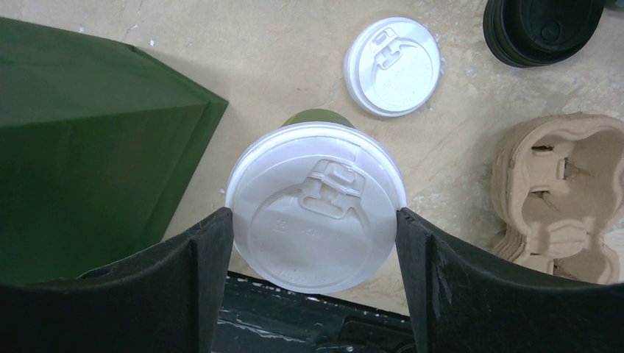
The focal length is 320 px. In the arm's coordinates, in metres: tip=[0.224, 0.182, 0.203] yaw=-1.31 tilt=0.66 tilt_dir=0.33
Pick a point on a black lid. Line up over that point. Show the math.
Black lid: at (538, 31)
Going straight down, the gripper lands at: (314, 214)
Offset right in the image ≈ 0.179 m
Offset up in the image ≈ 0.111 m
Image right, in the arm's axes = (cos(yaw), sin(yaw)) = (cos(-1.31), sin(-1.31)) = (0.258, -0.966)
Image up, in the arm's axes = (-sin(yaw), cos(yaw)) = (0.966, 0.258)
Move = offset right × image right + offset up × image up = 0.179 × (0.258, -0.966) + 0.111 × (0.966, 0.258) = (0.153, -0.144) m
Target = tip + move = (0.224, 0.182) + (0.153, -0.144) = (0.377, 0.038) m
Length of the move = √(0.153² + (-0.144)²) = 0.210 m
Lined up to begin with (within 0.02 m)? 0.210 ≥ 0.02, so no
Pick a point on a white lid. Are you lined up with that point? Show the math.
White lid: at (393, 54)
Going straight down, the gripper lands at: (314, 214)
Offset right in the image ≈ 0.060 m
Offset up in the image ≈ 0.095 m
Image right, in the arm's axes = (cos(yaw), sin(yaw)) = (cos(-1.31), sin(-1.31)) = (0.258, -0.966)
Image up, in the arm's axes = (-sin(yaw), cos(yaw)) = (0.966, 0.258)
Move = offset right × image right + offset up × image up = 0.060 × (0.258, -0.966) + 0.095 × (0.966, 0.258) = (0.107, -0.033) m
Target = tip + move = (0.224, 0.182) + (0.107, -0.033) = (0.331, 0.149) m
Length of the move = √(0.107² + (-0.033)²) = 0.112 m
Lined up (within 0.02 m)? 0.112 ≥ 0.02, so no
